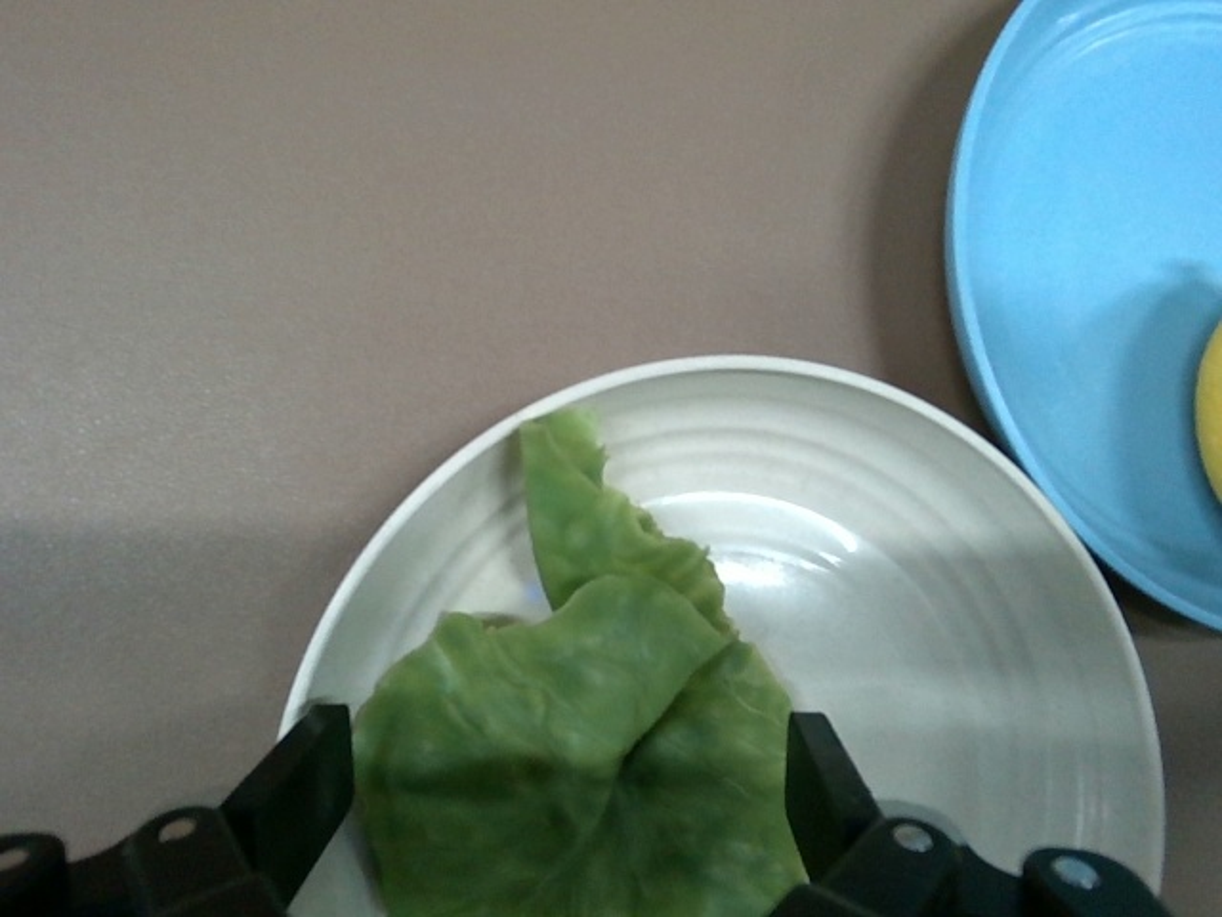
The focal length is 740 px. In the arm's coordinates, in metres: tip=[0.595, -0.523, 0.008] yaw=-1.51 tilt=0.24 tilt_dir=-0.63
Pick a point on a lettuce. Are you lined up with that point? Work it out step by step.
Lettuce: pixel (573, 765)
Where the gripper would land: (570, 746)
Gap right in the image: about 0.000 m
Gap up in the image: about -0.002 m
Image right, in the arm's axes = (cos(yaw), sin(yaw)) = (cos(-1.51), sin(-1.51)) = (0.061, -0.998)
Image up, in the arm's axes = (-sin(yaw), cos(yaw)) = (0.998, 0.061)
Move = gap right * image right + gap up * image up = 0.000 * (0.061, -0.998) + (-0.002) * (0.998, 0.061) = (-0.002, 0.000) m
New position = tip + move = (0.595, -0.523) + (-0.002, 0.000) = (0.593, -0.523) m
Distance to move = sqrt((-0.002)^2 + 0.000^2) = 0.002 m
Lined up (within 0.02 m)? 0.002 < 0.02, so yes
